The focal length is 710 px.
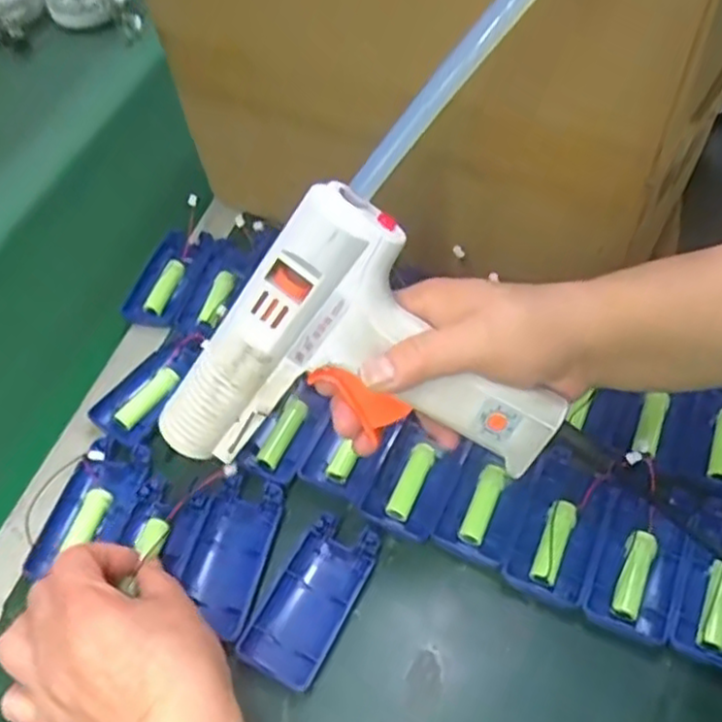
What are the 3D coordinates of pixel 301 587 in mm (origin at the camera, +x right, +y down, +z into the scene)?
(-34, 130, 410)

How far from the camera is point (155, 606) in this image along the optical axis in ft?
1.127

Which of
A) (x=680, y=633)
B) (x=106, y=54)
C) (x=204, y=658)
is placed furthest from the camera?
(x=106, y=54)

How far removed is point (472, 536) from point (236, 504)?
14.5 centimetres

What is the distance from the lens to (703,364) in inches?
14.08

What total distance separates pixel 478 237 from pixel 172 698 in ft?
1.105

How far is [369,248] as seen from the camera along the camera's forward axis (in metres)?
0.321

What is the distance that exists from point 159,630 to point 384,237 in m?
0.208

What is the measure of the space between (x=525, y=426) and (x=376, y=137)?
21.1cm

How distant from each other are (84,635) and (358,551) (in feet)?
0.506

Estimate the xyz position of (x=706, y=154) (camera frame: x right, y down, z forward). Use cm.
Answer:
(29.1, -17.4, 60.1)

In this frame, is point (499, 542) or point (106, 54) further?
point (106, 54)

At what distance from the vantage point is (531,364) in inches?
13.09

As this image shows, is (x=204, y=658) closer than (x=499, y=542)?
Yes

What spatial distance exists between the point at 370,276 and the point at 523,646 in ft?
0.729

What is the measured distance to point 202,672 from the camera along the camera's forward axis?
0.323 metres

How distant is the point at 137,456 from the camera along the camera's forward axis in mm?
460

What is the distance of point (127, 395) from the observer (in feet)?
1.638

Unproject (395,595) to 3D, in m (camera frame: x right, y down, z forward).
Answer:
(0.020, 0.135, 0.411)

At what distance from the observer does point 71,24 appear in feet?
2.804

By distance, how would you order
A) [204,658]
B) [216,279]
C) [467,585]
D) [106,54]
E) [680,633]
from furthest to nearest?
1. [106,54]
2. [216,279]
3. [467,585]
4. [680,633]
5. [204,658]

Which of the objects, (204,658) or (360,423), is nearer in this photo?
(204,658)

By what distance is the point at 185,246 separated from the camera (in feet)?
1.906
